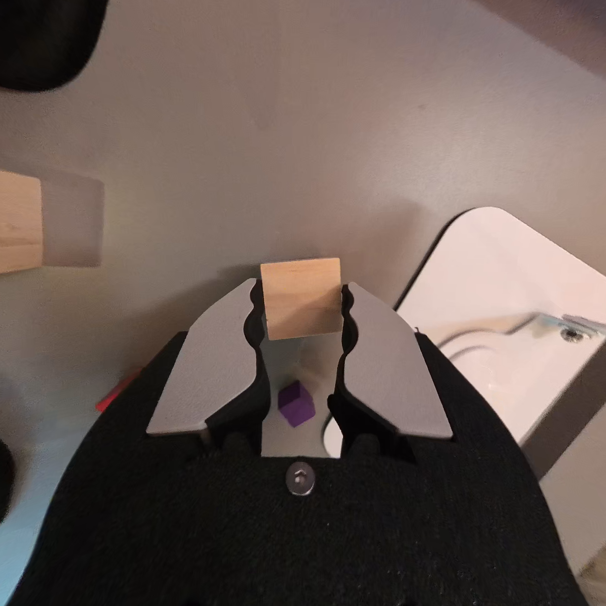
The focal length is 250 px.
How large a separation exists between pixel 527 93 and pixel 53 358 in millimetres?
347

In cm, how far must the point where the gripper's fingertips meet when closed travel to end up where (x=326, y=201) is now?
5.9

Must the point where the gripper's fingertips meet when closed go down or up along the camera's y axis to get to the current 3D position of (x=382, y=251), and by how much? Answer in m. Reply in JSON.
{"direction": "up", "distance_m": 0.025}

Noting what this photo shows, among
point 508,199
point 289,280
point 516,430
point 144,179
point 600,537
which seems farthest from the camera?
point 600,537

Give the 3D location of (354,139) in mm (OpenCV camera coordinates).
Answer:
(31, -98, 152)

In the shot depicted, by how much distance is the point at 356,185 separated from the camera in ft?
0.524

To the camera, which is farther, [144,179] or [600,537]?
[600,537]

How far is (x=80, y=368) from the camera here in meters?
0.177

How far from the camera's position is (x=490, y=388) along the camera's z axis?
0.652 ft

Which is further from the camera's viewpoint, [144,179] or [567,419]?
[567,419]

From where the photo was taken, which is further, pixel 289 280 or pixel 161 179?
pixel 161 179

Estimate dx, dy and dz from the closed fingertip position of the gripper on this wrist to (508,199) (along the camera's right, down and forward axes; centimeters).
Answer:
(13.7, -6.0, 2.7)

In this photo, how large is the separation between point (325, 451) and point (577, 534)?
0.314 m

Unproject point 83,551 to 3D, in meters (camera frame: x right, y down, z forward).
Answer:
(-0.035, 0.040, 0.041)

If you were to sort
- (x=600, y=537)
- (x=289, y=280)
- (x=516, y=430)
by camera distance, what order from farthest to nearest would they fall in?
(x=600, y=537), (x=516, y=430), (x=289, y=280)

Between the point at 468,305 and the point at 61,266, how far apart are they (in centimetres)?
27.3

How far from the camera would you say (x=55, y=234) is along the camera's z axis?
15.2 cm

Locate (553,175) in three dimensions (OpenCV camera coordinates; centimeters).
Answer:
(16.5, -8.4, 16.8)

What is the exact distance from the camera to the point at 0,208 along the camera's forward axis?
12.5 cm

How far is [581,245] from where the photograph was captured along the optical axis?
0.603 ft

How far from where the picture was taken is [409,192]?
0.163 metres

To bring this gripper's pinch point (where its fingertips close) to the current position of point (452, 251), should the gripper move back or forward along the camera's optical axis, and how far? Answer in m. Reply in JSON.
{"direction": "forward", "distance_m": 0.029}

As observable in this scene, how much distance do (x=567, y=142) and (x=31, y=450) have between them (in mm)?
431

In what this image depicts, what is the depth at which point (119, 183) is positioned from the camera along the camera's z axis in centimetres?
14.8

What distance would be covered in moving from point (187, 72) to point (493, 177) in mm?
192

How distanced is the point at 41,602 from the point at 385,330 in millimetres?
95

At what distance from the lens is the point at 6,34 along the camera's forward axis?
11.2cm
